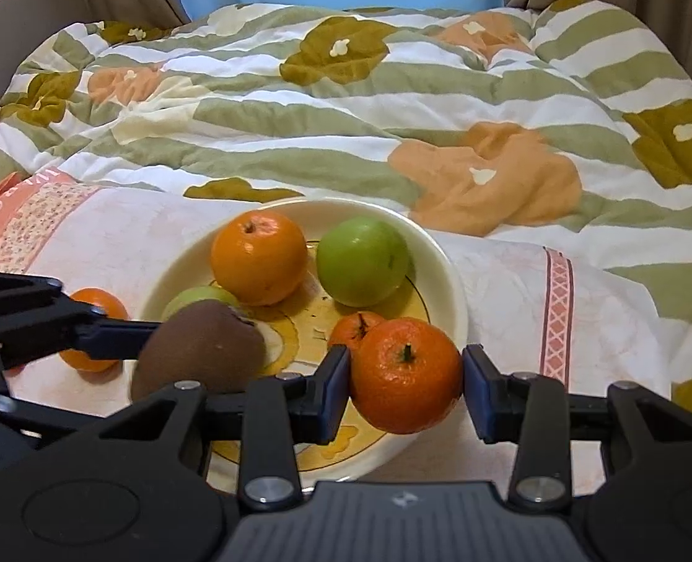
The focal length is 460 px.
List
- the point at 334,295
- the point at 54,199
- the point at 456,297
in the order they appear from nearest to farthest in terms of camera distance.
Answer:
the point at 456,297, the point at 334,295, the point at 54,199

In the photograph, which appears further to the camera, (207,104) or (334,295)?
(207,104)

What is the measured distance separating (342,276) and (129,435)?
18.6cm

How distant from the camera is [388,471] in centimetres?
21.9

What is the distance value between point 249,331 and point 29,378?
9.32 inches

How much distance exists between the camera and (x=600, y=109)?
2.037 feet

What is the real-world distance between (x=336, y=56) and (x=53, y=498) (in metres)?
0.940

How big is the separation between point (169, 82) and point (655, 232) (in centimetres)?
101.7

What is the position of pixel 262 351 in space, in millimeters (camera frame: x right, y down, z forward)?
(-35, 30, 192)

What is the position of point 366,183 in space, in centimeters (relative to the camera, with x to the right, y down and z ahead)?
(2.7, -13.4, 63.1)

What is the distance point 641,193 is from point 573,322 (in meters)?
0.412

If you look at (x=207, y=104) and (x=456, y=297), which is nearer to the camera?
(x=456, y=297)

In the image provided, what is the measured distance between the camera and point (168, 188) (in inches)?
29.29

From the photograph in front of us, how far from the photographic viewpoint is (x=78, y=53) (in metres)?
1.105

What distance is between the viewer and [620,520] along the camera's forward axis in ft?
0.145

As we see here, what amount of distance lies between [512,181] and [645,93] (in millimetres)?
396

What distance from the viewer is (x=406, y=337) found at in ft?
0.447

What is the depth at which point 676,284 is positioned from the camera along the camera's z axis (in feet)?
1.366

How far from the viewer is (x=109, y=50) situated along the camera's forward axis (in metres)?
1.159

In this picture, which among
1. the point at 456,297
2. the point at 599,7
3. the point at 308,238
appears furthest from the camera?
the point at 599,7

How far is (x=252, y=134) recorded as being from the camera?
2.577 feet

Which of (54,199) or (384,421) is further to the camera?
(54,199)

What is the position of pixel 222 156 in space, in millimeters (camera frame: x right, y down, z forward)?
(-218, -212, 767)
